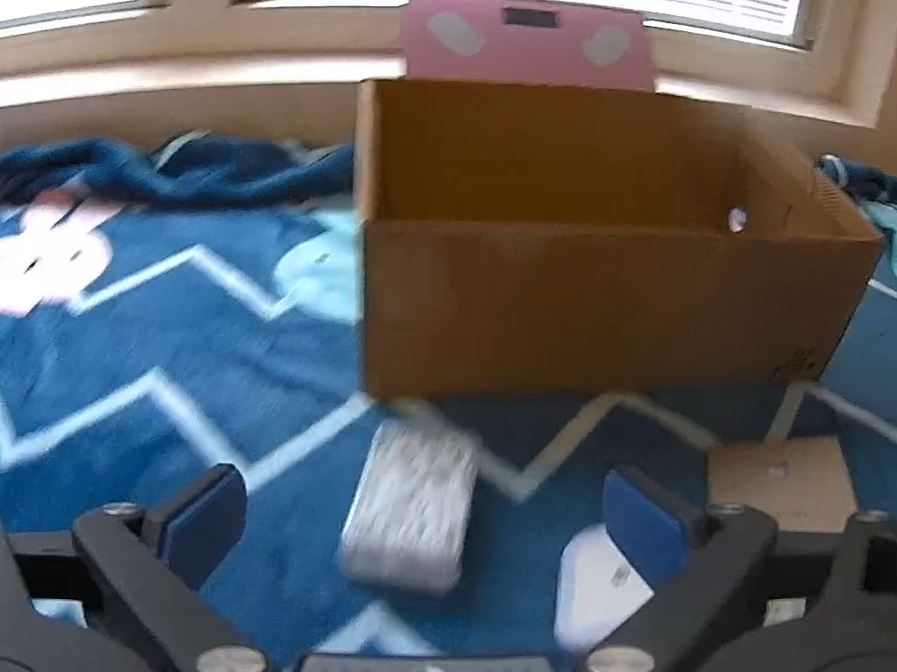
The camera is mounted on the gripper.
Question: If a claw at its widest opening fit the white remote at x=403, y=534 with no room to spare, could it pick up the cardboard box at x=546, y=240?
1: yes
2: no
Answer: 2: no

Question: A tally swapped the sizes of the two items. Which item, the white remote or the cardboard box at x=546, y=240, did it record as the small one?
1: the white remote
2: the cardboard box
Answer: 2: the cardboard box

